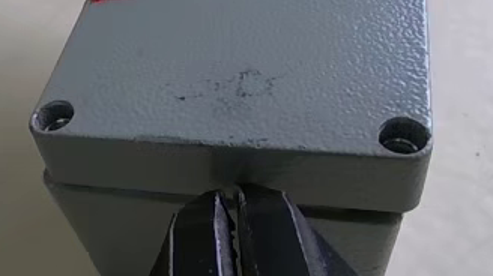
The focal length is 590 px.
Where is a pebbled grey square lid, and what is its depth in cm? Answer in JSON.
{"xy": [253, 45], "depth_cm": 11.0}
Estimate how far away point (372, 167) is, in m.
0.09
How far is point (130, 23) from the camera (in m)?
0.12
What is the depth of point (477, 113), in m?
0.18
